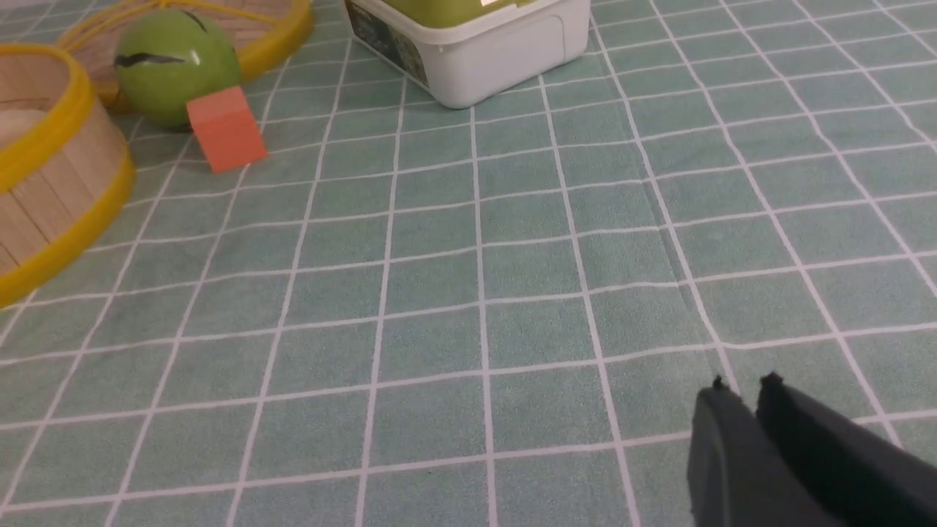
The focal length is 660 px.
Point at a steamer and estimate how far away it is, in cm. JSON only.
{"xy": [52, 190], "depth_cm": 36.3}
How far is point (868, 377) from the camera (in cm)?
25.5
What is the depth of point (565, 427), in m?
0.256
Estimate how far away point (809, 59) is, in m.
0.430
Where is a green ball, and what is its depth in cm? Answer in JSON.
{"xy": [175, 65], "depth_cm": 42.6}
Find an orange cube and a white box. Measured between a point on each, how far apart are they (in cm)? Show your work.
Orange cube: at (224, 127), depth ≈ 40.9 cm
White box: at (476, 50), depth ≈ 41.6 cm
Gap in the image plane ≈ 16.2 cm
Depth gap = 41.6 − 40.9 = 0.7 cm
Distance = √(gap in the image plane² + depth gap²) = √(16.2² + 0.7²) = 16.2 cm
